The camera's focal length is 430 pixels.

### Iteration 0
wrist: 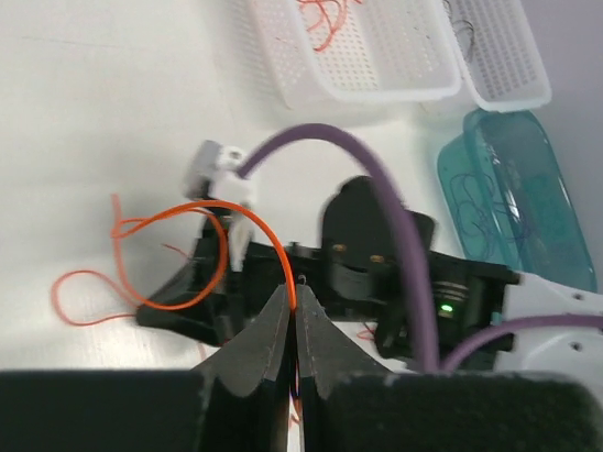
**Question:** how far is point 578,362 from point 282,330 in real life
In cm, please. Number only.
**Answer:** 23.8


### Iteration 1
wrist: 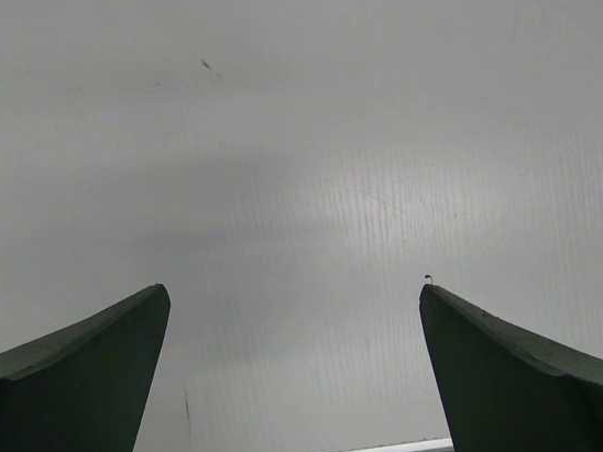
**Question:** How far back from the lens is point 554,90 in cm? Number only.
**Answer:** 29.0

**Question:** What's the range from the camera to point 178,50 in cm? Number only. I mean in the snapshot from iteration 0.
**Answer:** 47.7

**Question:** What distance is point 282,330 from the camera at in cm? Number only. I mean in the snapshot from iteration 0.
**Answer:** 9.7

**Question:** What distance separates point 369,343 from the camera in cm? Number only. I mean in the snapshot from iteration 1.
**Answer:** 29.3

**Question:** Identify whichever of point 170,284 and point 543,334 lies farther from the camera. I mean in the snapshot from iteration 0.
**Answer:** point 170,284

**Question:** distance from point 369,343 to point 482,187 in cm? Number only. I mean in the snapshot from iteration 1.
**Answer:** 13.1

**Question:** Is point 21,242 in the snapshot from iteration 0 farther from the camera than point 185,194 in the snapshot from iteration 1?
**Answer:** yep

